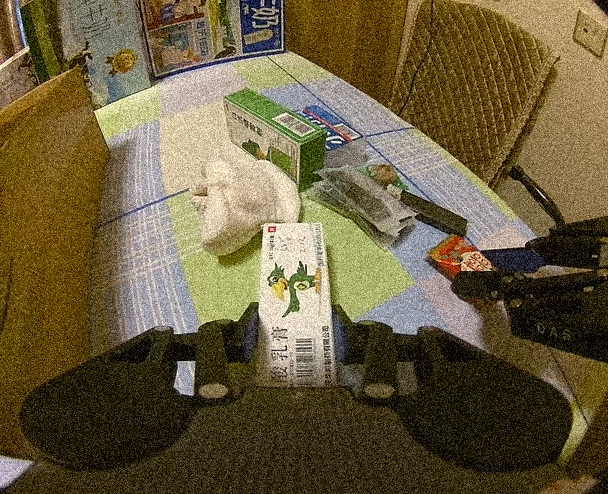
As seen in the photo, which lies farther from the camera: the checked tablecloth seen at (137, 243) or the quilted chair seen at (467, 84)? The quilted chair.
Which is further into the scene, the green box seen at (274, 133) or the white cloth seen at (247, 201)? The green box.
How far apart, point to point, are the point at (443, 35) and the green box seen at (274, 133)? About 68.6 cm.
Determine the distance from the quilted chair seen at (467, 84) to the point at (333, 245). About 66.1 cm.
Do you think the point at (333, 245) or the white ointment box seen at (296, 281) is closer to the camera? The white ointment box seen at (296, 281).
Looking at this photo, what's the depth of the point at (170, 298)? About 18.4 cm.
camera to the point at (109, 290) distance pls About 18.4 cm.
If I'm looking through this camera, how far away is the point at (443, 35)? About 53.2 cm.
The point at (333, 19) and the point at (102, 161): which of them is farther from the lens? The point at (333, 19).
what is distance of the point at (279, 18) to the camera About 44.1 cm.
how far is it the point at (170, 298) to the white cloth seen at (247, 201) About 8.8 cm.
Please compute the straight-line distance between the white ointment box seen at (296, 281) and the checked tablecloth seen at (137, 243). About 14.8 cm.
